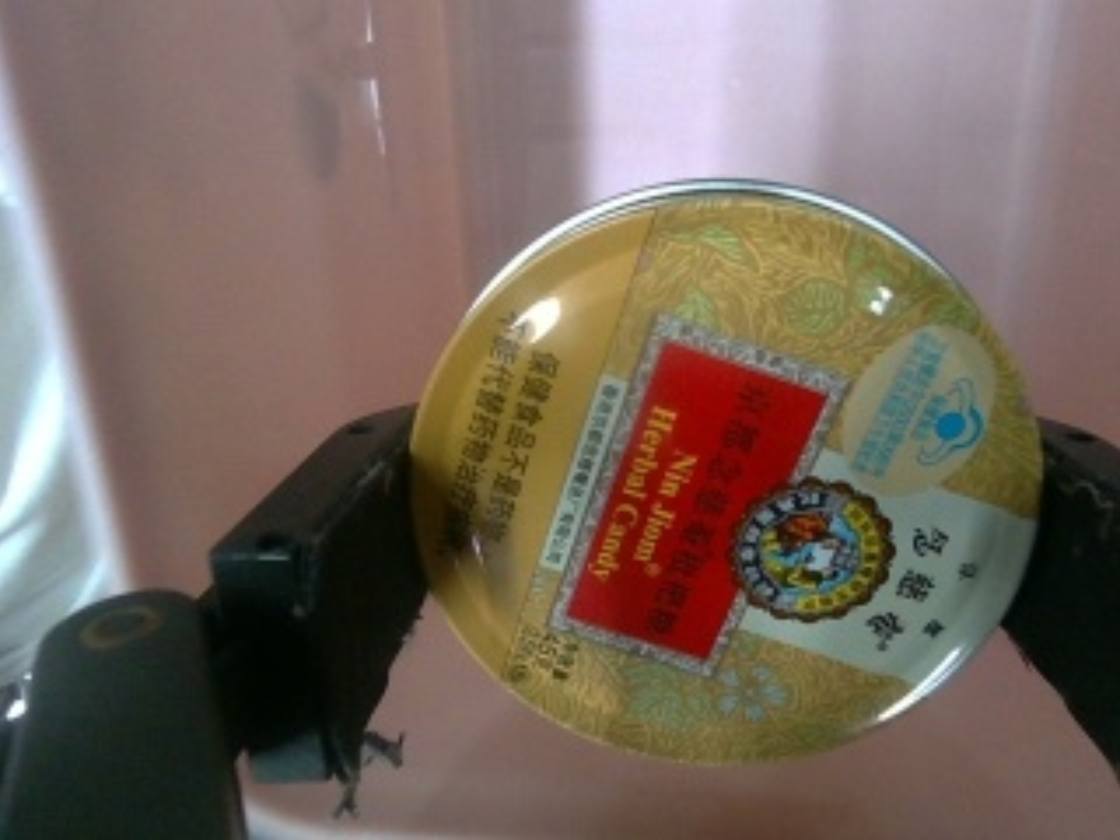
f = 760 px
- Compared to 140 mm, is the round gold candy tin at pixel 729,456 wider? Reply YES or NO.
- NO
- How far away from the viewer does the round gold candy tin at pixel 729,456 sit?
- 7.9 cm.
